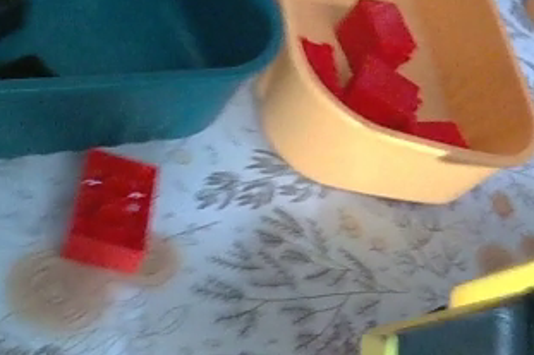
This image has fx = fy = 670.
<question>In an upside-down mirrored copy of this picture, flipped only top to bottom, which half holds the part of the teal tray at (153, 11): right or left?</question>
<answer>left</answer>
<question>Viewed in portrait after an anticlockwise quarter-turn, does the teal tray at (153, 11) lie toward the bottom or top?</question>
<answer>bottom</answer>
